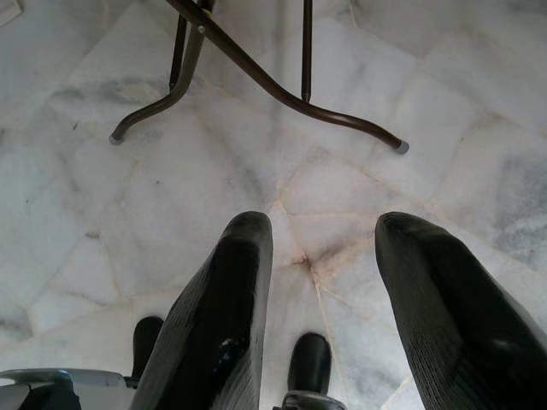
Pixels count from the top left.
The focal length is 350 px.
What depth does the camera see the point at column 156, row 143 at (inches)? 31.5 inches
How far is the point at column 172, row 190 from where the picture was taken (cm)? 76.0 centimeters
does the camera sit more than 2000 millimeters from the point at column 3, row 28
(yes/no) no
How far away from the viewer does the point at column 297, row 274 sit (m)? 0.675 meters
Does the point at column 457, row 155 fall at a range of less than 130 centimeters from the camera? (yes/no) yes
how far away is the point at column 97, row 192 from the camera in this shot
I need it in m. 0.783 meters
